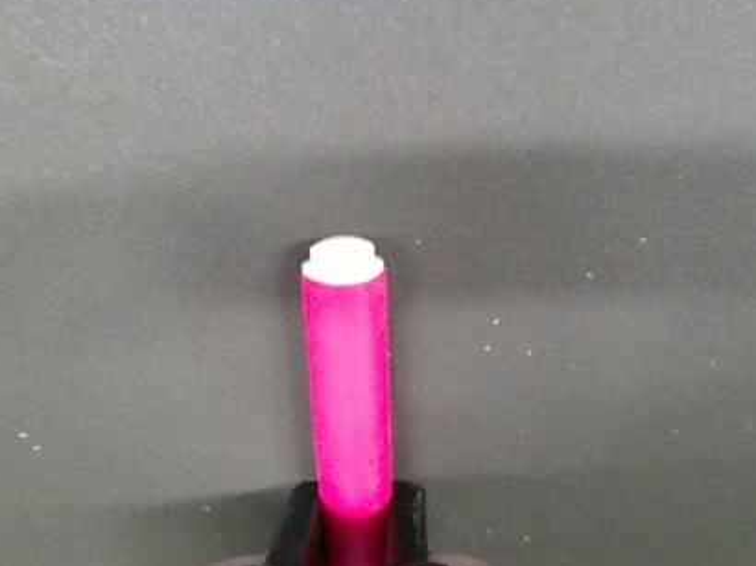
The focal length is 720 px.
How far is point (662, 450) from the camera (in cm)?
16.2
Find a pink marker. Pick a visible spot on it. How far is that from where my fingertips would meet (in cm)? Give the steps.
Where the fingertips would meet: at (359, 560), depth ≈ 16.4 cm
Pink marker: at (351, 393), depth ≈ 13.1 cm
Ahead = object depth - fingertip depth = 13.1 - 16.4 = -3.3 cm
Right of the fingertips ≈ 0.1 cm
Down from the fingertips ≈ -4.3 cm
Distance = √(ahead² + right² + down²) = √((-3.3)² + 0.1² + (-4.3)²) = 5.4 cm
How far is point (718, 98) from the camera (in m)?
0.139
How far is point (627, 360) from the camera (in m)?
0.155
